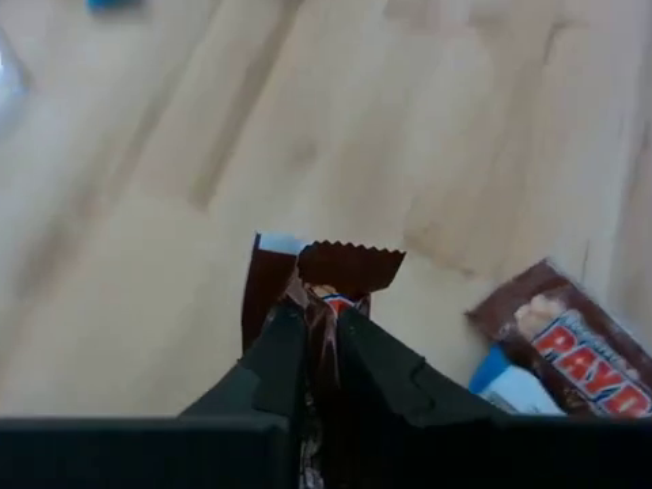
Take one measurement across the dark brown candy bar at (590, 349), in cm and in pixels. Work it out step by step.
Actual size ≈ 3.5 cm
Edges: (550, 394), (616, 322)
Size in the image = √((616 - 550)² + (394 - 322)²) = 98 px
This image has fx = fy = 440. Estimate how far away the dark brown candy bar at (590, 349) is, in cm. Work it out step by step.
Distance from the camera = focal length · actual size / size in the image = 440 · 3.5 / 98 = 15.7 cm
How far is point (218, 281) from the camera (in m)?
0.192
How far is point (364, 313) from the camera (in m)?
0.112
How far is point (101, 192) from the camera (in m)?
0.206
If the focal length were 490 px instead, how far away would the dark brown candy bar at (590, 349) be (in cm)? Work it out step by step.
Distance from the camera = focal length · actual size / size in the image = 490 · 3.5 / 98 = 17.5 cm
